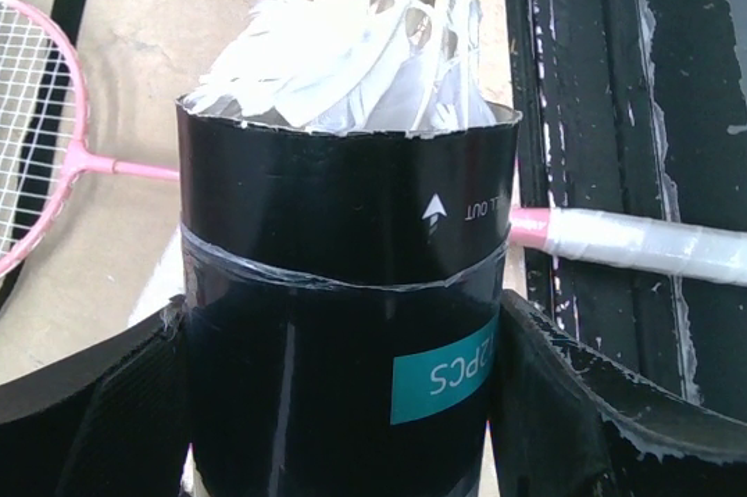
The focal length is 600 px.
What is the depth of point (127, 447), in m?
0.096
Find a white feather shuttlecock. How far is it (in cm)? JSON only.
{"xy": [350, 60], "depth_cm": 9.8}
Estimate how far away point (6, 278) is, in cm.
34.0
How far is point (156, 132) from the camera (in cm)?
36.8
